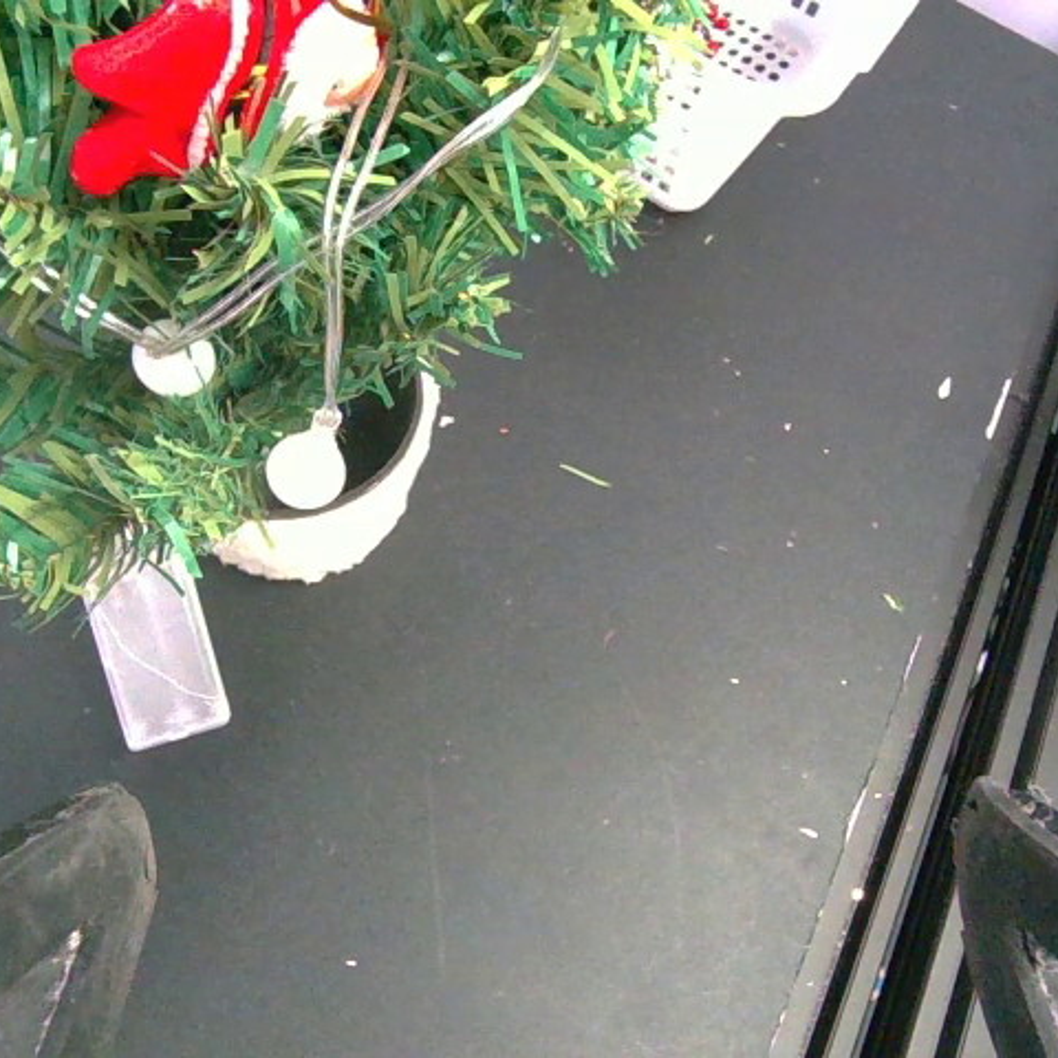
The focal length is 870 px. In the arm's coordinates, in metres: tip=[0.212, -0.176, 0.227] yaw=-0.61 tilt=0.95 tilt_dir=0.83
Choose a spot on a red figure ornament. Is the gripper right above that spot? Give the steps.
Red figure ornament: at (177, 80)
Spot straight below the gripper: (438, 940)
Error right in the picture ≈ -0.059 m
Error up in the picture ≈ 0.100 m
Picture right, in the arm's axes = (cos(yaw), sin(yaw)) = (cos(-0.61), sin(-0.61)) = (0.820, -0.573)
Picture up, in the arm's axes = (-sin(yaw), cos(yaw)) = (0.573, 0.820)
Move = error right · picture right + error up · picture up = -0.059 · (0.820, -0.573) + 0.100 · (0.573, 0.820) = (0.009, 0.116) m
Target = tip + move = (0.212, -0.176) + (0.009, 0.116) = (0.221, -0.060) m
Distance to move = √(0.009² + 0.116²) = 0.116 m
Lined up (within 0.02 m)? 0.116 ≥ 0.02, so no
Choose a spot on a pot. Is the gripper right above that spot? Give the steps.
Pot: at (342, 521)
Spot straight below the gripper: (438, 940)
Error right in the picture ≈ -0.044 m
Error up in the picture ≈ 0.124 m
Picture right, in the arm's axes = (cos(yaw), sin(yaw)) = (cos(-0.61), sin(-0.61)) = (0.820, -0.573)
Picture up, in the arm's axes = (-sin(yaw), cos(yaw)) = (0.573, 0.820)
Move = error right · picture right + error up · picture up = -0.044 · (0.820, -0.573) + 0.124 · (0.573, 0.820) = (0.035, 0.127) m
Target = tip + move = (0.212, -0.176) + (0.035, 0.127) = (0.247, -0.049) m
Distance to move = √(0.035² + 0.127²) = 0.132 m
Lined up (within 0.02 m)? 0.132 ≥ 0.02, so no
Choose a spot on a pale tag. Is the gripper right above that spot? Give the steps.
Pale tag: at (159, 655)
Spot straight below the gripper: (438, 940)
Error right in the picture ≈ -0.101 m
Error up in the picture ≈ 0.083 m
Picture right, in the arm's axes = (cos(yaw), sin(yaw)) = (cos(-0.61), sin(-0.61)) = (0.820, -0.573)
Picture up, in the arm's axes = (-sin(yaw), cos(yaw)) = (0.573, 0.820)
Move = error right · picture right + error up · picture up = -0.101 · (0.820, -0.573) + 0.083 · (0.573, 0.820) = (-0.035, 0.126) m
Target = tip + move = (0.212, -0.176) + (-0.035, 0.126) = (0.177, -0.050) m
Distance to move = √((-0.035)² + 0.126²) = 0.131 m
Lined up (within 0.02 m)? 0.131 ≥ 0.02, so no
